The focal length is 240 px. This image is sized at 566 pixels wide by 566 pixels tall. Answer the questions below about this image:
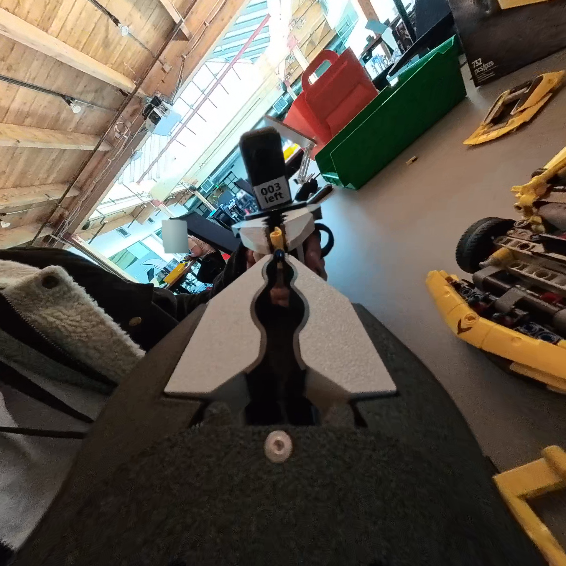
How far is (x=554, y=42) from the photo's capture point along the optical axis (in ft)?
1.11

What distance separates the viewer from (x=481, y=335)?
127 mm

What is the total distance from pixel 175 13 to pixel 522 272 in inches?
199.60

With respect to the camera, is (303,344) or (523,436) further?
(523,436)

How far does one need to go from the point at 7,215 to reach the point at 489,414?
6159 millimetres

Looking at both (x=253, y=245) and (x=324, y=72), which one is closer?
(x=253, y=245)

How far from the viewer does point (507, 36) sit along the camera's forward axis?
1.222 ft

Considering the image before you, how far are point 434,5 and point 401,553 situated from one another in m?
1.61

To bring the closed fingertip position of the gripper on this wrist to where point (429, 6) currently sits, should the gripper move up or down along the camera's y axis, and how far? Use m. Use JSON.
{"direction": "up", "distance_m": 1.137}

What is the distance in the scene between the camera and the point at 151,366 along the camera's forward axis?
0.07 metres

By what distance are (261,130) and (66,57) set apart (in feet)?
13.51

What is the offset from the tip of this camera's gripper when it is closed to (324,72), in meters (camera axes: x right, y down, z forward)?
(0.163, -0.814, 0.784)

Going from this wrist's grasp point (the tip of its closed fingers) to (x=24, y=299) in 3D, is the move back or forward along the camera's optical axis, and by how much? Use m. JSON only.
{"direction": "forward", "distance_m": 0.070}

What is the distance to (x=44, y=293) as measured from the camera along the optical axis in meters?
0.23

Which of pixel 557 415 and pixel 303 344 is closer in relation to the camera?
pixel 303 344

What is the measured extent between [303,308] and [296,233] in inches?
3.21

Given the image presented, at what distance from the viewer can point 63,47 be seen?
2.67 meters

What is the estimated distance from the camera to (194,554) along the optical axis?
0.122ft

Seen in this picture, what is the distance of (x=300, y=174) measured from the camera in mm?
1126

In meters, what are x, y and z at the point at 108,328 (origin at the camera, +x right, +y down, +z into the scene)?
(-0.183, 0.048, 0.249)

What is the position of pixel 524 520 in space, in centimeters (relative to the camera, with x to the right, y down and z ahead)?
(9.7, 9.5, 9.5)

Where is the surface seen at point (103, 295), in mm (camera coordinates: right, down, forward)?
(-230, 16, 303)

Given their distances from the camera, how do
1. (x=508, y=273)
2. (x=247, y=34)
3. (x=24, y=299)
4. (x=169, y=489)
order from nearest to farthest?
(x=169, y=489) → (x=508, y=273) → (x=24, y=299) → (x=247, y=34)

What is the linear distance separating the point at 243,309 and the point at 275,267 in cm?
4.3

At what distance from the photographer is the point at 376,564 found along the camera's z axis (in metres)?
0.04

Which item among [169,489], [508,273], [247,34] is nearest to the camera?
[169,489]

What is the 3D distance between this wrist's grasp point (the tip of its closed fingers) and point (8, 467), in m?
0.25
